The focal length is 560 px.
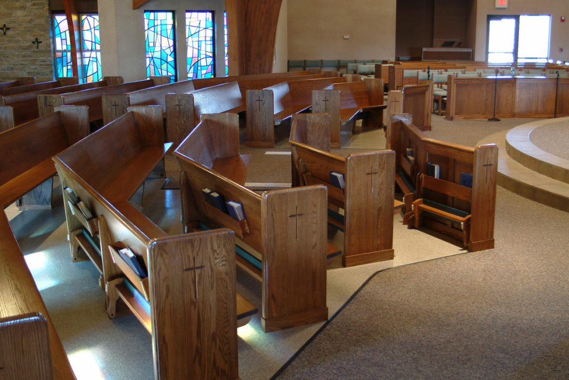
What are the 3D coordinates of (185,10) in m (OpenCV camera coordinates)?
(-2.05, -3.70, 11.47)

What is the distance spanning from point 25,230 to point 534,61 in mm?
17148

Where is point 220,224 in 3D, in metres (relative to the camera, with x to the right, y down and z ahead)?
(-0.34, 0.18, 2.97)

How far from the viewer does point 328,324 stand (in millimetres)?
2416

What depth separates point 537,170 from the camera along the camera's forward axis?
484 centimetres

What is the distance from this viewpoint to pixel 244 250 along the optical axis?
2745 mm

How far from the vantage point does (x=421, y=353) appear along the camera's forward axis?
2170 mm

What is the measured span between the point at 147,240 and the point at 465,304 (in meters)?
1.55

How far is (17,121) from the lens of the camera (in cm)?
573

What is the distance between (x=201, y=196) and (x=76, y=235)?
77 cm

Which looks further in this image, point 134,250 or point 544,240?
point 544,240

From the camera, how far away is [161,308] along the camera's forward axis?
1816 mm

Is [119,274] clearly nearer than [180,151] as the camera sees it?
Yes

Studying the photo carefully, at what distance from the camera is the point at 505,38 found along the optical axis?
17.3 m

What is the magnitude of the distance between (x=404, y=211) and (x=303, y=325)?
2.00 metres

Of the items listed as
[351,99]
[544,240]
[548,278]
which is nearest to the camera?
[548,278]

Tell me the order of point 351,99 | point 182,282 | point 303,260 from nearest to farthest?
point 182,282 < point 303,260 < point 351,99

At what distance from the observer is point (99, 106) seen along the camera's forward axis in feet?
20.2

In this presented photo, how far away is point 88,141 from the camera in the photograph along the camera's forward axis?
3.42m

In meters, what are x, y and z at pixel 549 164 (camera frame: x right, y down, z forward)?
(2.23, -0.21, 4.66)

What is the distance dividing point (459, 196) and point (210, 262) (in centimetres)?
202

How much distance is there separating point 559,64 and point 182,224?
12538mm

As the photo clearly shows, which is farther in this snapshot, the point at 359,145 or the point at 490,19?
the point at 490,19
